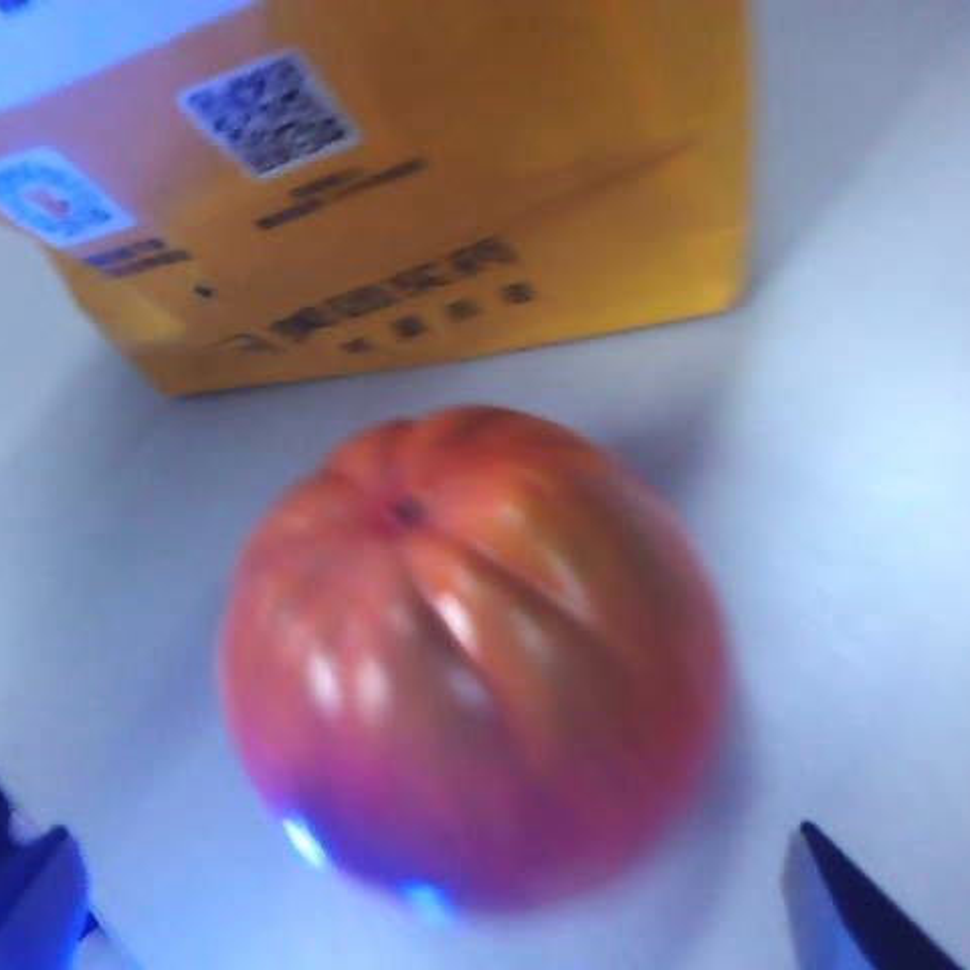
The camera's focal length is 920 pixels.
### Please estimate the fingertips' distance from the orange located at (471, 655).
The fingertips are 22 mm from the orange located at (471, 655).

